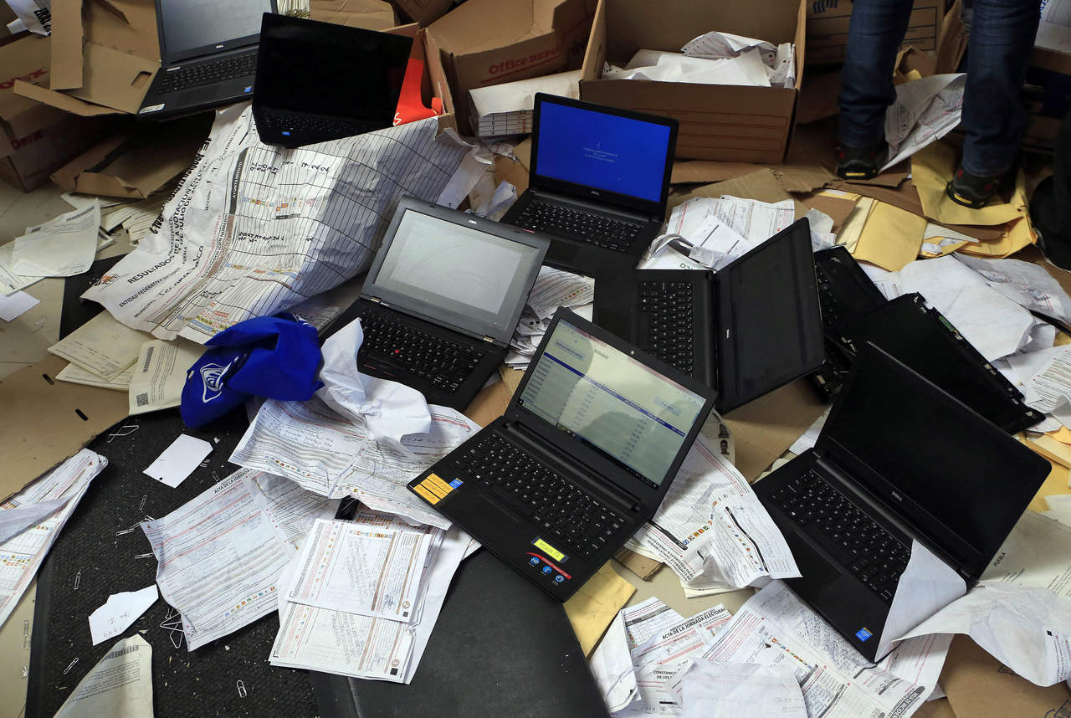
| closer one (the laptop keyboard at (540,494), the cardboard box at (136,159)) | The laptop keyboard. |
| closer one (the black dell laptop at (894,494), the printed document at (269,224)) | The black dell laptop. |
| closer one (the surface at (885,446), the surface at (1041,325)) | The surface at (885,446). |
| depth at the blue cap at (253,366) | 5.8 feet. |
| the printed document at (269,224) distance from the laptop keyboard at (540,494) | 2.8 feet. |
| depth of the laptop with spreadsheet on screen at (572,457) | 5.7 feet. |
